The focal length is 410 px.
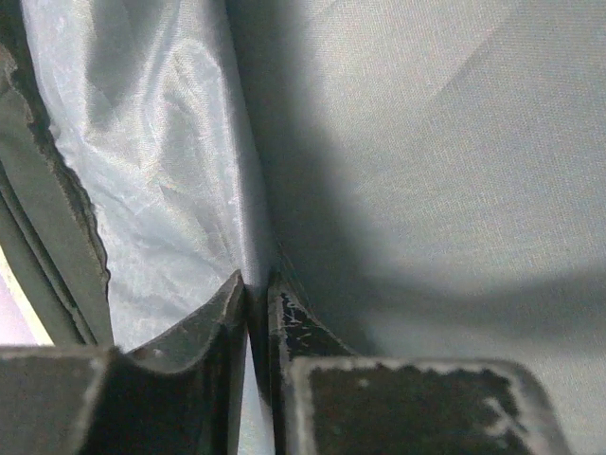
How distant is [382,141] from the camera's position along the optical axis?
148mm

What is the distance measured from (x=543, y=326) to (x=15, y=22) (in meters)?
0.272

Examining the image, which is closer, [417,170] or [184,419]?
[184,419]

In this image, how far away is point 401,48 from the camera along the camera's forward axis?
13.5 centimetres

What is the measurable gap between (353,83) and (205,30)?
56 mm

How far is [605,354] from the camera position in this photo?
0.134m

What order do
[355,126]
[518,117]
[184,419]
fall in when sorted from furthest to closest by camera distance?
[355,126], [518,117], [184,419]

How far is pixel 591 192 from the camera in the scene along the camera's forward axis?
0.124 metres

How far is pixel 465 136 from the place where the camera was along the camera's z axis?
5.33 inches

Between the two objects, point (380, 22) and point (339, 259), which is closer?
point (380, 22)

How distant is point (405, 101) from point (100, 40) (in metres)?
0.122

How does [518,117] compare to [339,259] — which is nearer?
[518,117]

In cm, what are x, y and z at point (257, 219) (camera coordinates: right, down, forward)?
(-1.6, -0.3, 14.2)

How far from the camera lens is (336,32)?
5.54 inches

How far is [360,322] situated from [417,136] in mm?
80

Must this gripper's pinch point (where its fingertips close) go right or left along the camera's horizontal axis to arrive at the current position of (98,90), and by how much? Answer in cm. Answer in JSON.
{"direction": "left", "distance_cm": 7.3}

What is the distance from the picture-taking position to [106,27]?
0.156 metres

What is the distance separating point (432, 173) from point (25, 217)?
0.252 m

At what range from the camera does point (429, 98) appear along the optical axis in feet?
0.448

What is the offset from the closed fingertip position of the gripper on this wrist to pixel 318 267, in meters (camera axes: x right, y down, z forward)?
(0.022, -0.001, 0.024)

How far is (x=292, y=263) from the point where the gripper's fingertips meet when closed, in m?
0.029

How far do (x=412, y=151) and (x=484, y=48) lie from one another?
37 millimetres

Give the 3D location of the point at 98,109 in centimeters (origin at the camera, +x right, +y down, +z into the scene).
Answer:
(-9.1, -5.3, 17.6)

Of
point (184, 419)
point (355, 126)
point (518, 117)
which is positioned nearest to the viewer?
point (184, 419)

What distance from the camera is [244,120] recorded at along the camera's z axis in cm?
14.8

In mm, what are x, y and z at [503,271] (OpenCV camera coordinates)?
(67, 15, 142)

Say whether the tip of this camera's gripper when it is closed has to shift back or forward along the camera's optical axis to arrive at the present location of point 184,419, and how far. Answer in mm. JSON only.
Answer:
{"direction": "back", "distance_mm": 97}
